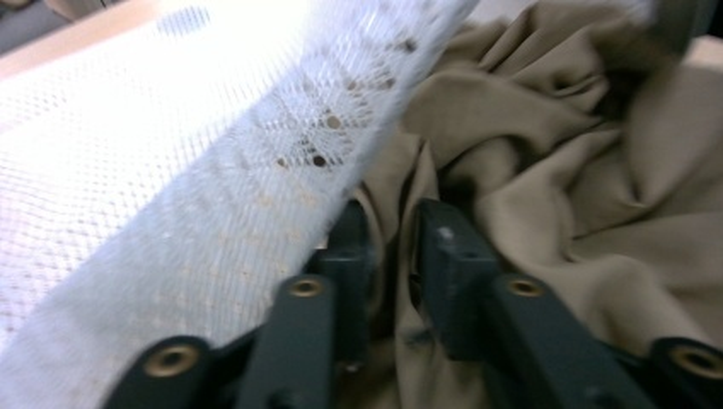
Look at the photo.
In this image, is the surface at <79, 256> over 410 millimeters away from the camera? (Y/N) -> N.
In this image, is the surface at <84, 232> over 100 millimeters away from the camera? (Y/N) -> Y.
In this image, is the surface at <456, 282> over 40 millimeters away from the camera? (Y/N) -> Y.
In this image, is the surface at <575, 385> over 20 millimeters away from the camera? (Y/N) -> Y.
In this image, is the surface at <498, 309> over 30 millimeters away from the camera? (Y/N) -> Y.
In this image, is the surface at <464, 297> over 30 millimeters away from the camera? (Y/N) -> Y.
